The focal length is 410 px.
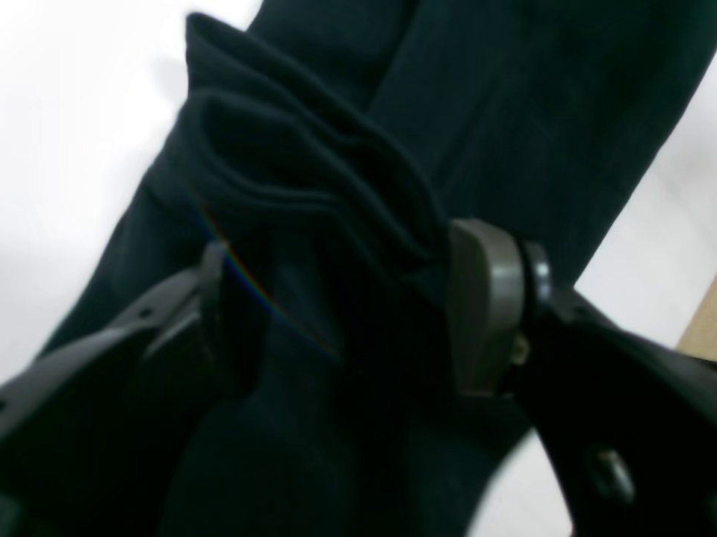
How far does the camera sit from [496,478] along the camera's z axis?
0.171m

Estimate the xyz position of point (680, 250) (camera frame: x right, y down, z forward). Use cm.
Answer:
(15.7, -0.9, 19.1)

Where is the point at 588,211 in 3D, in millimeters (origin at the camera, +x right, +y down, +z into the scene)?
(92, -23, 160)

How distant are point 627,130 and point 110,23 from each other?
0.658 ft

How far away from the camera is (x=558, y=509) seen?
18.2cm

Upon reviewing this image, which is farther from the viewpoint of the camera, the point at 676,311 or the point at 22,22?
the point at 676,311

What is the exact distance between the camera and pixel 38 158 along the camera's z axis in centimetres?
13.8

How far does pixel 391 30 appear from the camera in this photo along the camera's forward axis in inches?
6.31

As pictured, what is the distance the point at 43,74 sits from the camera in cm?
13.8

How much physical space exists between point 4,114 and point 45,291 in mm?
59

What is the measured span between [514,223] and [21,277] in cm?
17.5

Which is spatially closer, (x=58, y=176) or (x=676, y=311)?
(x=58, y=176)

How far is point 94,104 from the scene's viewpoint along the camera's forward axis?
0.142 metres

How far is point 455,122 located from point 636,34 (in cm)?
10.8

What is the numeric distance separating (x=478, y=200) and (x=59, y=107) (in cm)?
14.9

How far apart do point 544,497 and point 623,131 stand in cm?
16.3

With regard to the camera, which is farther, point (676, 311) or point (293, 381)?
point (676, 311)

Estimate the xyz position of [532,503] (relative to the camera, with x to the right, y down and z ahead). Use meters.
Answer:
(0.079, 0.106, 0.179)

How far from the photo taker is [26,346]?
14.1cm

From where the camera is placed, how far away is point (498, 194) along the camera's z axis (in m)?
0.153

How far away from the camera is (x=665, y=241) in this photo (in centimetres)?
19.0
